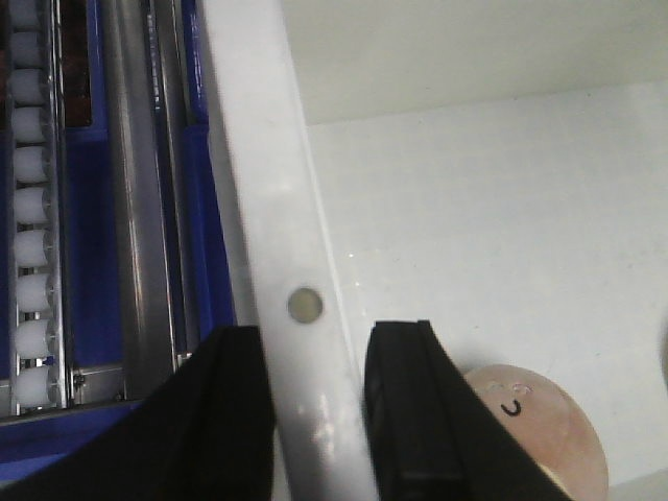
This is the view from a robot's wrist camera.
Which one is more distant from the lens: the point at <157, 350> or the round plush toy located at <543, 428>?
The point at <157, 350>

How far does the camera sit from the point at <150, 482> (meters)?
About 0.064 m

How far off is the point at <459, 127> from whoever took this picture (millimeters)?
About 352 mm

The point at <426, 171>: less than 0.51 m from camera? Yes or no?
Yes

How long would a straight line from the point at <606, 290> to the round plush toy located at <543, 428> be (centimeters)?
About 15.6 cm

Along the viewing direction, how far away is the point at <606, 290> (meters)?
About 0.347 m

